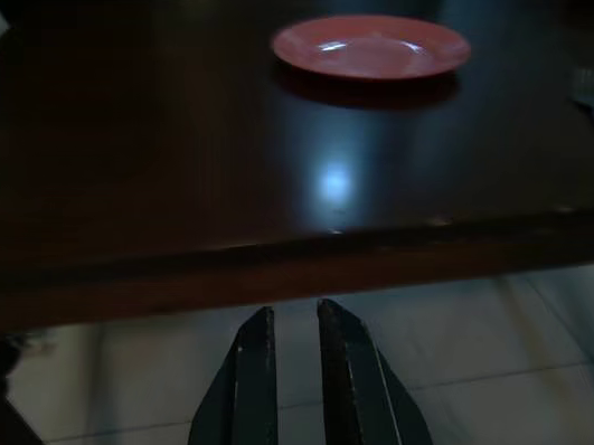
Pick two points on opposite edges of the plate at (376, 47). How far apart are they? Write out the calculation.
Physical size ≈ 19.2 cm
Endpoints: (273, 47), (469, 47)
Apparent size = 469 - 273 = 196 px
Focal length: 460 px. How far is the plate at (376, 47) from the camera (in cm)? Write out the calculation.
Depth = focal length × physical size / apparent size = 460 × 19.2 / 196 = 45.1 cm
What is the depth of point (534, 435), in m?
0.880
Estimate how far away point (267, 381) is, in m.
0.081
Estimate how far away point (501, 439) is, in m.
0.879
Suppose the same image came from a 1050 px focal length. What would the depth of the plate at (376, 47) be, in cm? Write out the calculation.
Depth = focal length × physical size / apparent size = 1050 × 19.2 / 196 = 102.9 cm
